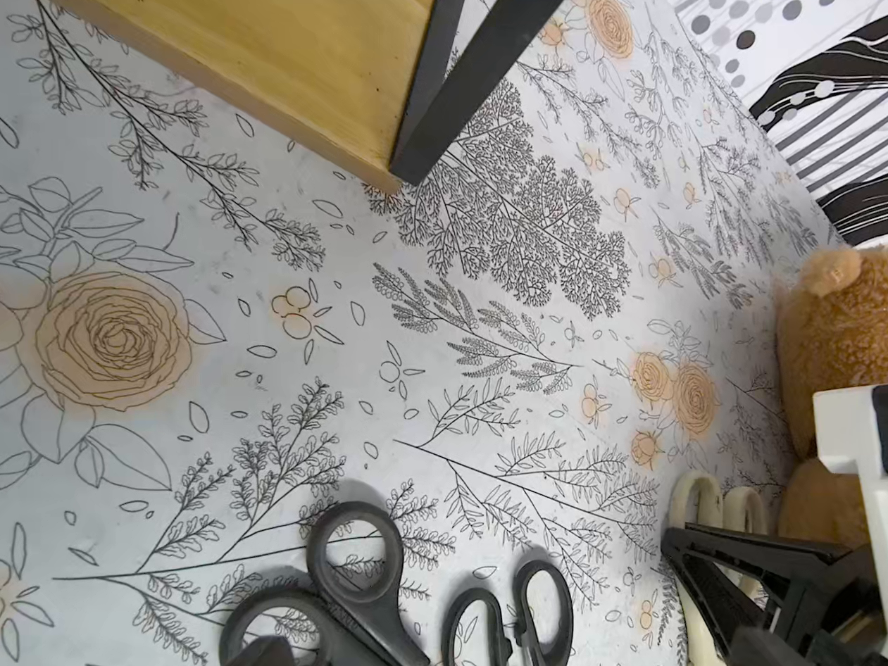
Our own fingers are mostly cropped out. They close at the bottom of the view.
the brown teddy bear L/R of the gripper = Right.
